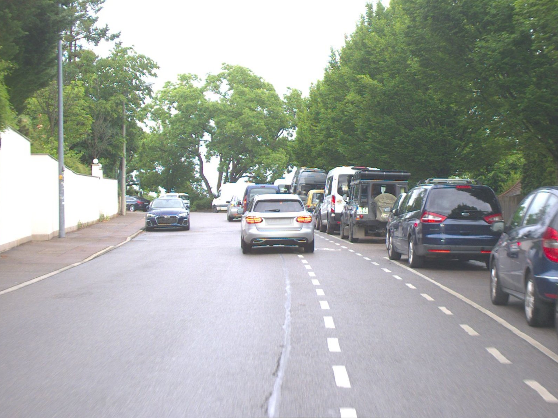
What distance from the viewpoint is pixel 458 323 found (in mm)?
13727

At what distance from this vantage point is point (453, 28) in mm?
23113

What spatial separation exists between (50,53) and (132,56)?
39.8m

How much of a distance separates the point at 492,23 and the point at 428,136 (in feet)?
47.3

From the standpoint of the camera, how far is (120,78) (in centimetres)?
7690

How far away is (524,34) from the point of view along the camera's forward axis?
22.6 m

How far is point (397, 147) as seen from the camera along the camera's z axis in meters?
37.5

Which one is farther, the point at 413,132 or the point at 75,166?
the point at 75,166

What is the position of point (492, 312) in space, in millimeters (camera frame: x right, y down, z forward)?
(2676, 1293, 14971)

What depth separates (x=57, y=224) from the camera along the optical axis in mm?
40424

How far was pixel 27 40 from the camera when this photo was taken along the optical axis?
39.1m

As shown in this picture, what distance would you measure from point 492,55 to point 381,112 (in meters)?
15.2

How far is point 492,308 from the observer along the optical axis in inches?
608

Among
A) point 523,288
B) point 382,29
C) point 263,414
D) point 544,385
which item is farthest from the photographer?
point 382,29

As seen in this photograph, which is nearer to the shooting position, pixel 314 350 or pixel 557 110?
pixel 314 350

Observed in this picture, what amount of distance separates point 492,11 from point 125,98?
5454cm

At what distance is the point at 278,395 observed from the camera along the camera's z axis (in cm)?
877

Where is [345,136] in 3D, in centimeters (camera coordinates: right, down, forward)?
(260, -283, 4689)

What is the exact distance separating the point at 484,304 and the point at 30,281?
30.1 feet

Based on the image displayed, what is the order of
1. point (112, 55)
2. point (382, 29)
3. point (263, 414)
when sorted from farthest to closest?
point (112, 55), point (382, 29), point (263, 414)

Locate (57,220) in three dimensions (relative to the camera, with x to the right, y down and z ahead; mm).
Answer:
(-7497, 380, 40446)

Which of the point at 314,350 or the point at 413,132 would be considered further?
the point at 413,132

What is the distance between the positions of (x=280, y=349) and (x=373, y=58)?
27702 mm
